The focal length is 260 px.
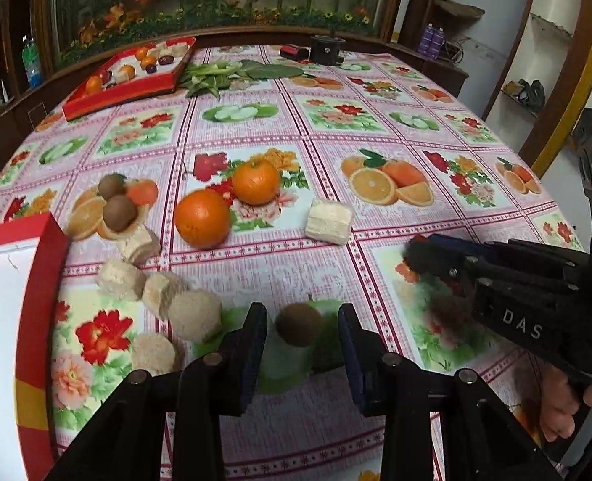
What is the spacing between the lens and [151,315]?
12.5 centimetres

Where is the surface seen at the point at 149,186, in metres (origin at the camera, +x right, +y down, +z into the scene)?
(-0.120, -0.044, 0.184)

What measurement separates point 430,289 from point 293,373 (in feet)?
0.343

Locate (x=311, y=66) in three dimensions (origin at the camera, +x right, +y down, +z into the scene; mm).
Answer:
(29, -340, 425)

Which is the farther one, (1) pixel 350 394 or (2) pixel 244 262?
(2) pixel 244 262

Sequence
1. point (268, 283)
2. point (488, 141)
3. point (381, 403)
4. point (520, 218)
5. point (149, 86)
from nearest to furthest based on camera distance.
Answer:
point (381, 403) < point (268, 283) < point (520, 218) < point (149, 86) < point (488, 141)

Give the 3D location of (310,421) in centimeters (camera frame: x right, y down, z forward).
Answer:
(0.6, 8.6, 10.2)

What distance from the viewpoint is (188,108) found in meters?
0.269

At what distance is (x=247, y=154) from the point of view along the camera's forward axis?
21.7 cm

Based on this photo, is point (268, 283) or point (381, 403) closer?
point (381, 403)

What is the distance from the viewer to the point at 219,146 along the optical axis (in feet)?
0.725

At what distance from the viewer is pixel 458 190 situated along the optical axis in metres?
0.228

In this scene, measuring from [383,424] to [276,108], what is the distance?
310mm

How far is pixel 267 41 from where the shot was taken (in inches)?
37.08

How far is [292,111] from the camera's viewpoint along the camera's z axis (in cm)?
27.7

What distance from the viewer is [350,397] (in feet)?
0.362

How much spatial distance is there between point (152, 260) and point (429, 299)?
0.585 ft

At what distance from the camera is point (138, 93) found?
276 millimetres

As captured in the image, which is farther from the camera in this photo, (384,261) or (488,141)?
(488,141)

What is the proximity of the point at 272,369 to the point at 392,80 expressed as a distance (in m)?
0.529

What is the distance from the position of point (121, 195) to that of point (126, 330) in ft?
0.305

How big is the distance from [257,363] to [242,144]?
0.641 feet

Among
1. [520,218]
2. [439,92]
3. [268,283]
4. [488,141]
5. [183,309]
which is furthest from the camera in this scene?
[439,92]
